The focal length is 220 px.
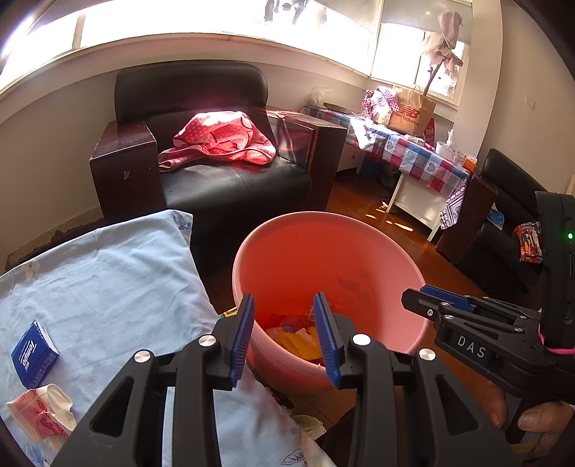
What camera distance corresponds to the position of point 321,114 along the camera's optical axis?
143.5 centimetres

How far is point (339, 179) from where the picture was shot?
1698 millimetres

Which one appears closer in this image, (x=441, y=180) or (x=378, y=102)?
(x=441, y=180)

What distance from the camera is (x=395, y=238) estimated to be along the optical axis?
120.3 centimetres

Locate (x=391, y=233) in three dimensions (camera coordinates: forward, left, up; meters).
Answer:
(1.240, -0.646, 0.065)

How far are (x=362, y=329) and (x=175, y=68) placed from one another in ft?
3.940

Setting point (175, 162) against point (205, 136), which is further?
point (205, 136)

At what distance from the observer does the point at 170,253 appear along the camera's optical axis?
254 millimetres

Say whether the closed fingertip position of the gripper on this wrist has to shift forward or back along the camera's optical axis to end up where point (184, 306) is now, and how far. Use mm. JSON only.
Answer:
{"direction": "forward", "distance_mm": 69}

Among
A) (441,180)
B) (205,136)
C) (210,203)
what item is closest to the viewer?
(210,203)

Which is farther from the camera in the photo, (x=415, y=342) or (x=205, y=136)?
(x=205, y=136)

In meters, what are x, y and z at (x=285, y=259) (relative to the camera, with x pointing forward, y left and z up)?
(0.315, 0.000, -0.023)

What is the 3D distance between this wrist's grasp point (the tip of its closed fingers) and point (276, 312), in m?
0.254

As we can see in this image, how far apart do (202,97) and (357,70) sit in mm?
1517

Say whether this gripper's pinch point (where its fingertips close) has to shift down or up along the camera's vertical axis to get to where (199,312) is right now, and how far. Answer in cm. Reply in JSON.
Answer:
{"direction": "down", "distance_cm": 3.3}

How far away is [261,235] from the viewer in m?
0.263

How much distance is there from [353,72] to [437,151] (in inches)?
43.04

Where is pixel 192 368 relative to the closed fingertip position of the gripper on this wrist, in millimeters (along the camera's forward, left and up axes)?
(-70, 31, -7)

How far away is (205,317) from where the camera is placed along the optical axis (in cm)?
20.1

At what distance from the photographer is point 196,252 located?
676 millimetres

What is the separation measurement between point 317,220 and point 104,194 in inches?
19.79

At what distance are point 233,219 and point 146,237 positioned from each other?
1.416 feet

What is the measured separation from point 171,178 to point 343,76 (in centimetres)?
173.6

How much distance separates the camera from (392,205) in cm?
136.9

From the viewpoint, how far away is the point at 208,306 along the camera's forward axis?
0.217 m

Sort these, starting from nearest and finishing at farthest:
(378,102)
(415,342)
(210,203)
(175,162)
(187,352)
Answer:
(187,352) → (415,342) → (210,203) → (175,162) → (378,102)

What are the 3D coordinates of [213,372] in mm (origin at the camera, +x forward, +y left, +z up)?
(65, 25, -45)
